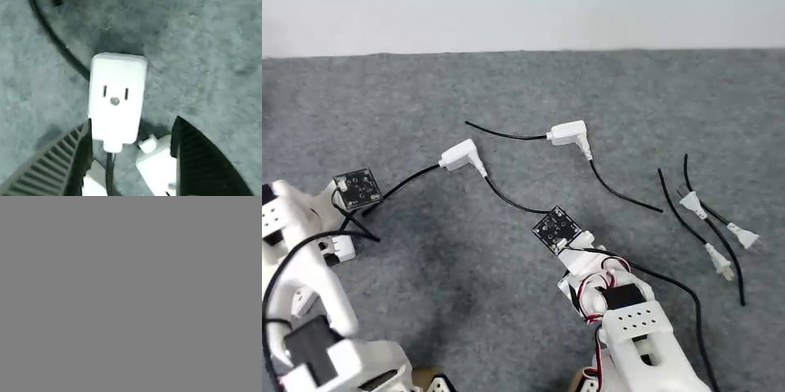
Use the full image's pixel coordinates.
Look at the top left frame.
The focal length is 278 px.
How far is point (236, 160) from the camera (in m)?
0.185
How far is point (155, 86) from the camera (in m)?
0.173
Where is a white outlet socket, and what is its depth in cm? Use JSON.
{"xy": [116, 94], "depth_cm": 16.1}
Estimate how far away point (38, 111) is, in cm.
19.6
